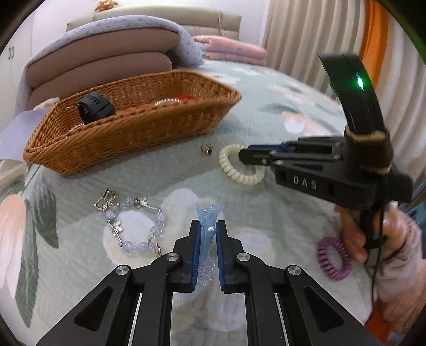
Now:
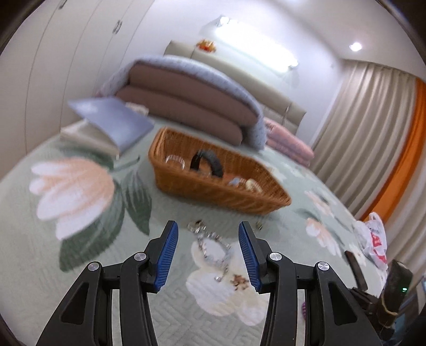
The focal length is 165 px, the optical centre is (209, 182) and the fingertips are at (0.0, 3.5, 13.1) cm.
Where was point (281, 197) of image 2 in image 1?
[225, 95]
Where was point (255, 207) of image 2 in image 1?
[189, 126]
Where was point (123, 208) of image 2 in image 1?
[34, 228]
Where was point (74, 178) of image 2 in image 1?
[3, 225]
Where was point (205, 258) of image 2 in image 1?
[122, 248]
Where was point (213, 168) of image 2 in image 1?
[92, 111]
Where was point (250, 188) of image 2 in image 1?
[167, 104]
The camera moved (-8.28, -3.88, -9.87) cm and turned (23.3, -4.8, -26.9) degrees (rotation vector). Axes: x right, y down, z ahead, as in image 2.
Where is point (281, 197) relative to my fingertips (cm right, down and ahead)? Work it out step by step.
Same point in image 1: (225, 95)
Lens distortion: too large to triangulate
Estimated depth ≈ 33.3 cm
Right of the camera ≈ 15.5 cm
Down from the camera ≈ 3.3 cm
Offset = (right, down, depth) − fingertips = (15.5, 3.3, 33.3) − (0.0, 3.5, 13.1) = (15.5, -0.2, 20.2) cm
Would the fingertips close on that exact spot? no
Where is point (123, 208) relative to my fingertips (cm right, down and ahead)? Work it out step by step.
Same point in image 1: (34, 228)
Lens distortion: too large to triangulate
Estimated depth ≈ 20.2 cm
Right of the camera ≈ -11.8 cm
Down from the camera ≈ 3.6 cm
Offset = (right, down, depth) − fingertips = (-11.8, 3.6, 20.2) − (0.0, 3.5, 13.1) = (-11.8, 0.1, 7.1) cm
Would the fingertips close on that exact spot? no
